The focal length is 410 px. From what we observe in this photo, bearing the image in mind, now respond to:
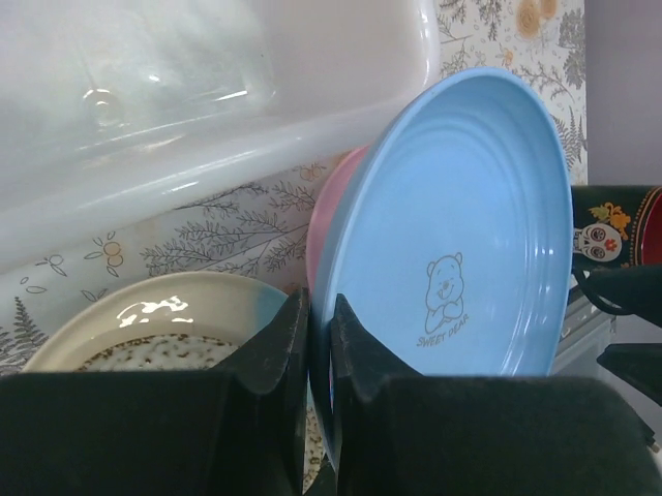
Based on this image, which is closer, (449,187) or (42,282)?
(449,187)

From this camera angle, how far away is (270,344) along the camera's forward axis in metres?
0.094

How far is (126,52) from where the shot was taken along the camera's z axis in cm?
24.5

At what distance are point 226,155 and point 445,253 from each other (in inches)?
4.31

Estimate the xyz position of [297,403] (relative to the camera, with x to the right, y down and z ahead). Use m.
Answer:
(-0.006, 0.038, 0.100)

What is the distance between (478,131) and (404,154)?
0.050 metres

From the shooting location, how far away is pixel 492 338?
228 mm

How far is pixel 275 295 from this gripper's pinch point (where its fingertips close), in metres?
0.123

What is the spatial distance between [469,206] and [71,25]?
0.243 meters

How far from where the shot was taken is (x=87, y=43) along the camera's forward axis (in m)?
0.235

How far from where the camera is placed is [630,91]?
496 millimetres

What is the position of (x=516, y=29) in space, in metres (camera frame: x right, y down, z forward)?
(0.206, -0.236, 0.426)

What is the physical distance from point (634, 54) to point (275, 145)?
0.538m

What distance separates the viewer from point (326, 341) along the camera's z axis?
0.391 feet

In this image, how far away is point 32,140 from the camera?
22.8 cm

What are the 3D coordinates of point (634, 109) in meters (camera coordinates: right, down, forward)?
(0.388, -0.178, 0.499)

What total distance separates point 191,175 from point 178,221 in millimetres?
130

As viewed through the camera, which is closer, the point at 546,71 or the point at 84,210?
the point at 84,210

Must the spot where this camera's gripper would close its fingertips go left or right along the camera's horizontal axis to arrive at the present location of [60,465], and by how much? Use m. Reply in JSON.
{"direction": "left", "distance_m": 0.018}

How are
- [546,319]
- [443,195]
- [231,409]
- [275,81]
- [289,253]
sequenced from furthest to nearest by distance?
[289,253] > [275,81] > [546,319] > [443,195] > [231,409]

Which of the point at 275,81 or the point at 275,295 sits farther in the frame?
the point at 275,81

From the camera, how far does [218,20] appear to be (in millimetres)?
269

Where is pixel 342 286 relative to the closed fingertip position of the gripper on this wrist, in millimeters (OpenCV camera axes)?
(9, -5, 2)

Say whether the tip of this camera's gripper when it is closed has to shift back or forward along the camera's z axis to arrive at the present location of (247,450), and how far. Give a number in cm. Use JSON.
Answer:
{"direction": "back", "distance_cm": 9.7}

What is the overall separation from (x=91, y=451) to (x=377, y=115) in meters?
0.192

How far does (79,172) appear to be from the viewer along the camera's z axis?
0.242 m

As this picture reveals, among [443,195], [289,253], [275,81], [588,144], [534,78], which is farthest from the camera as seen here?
[588,144]
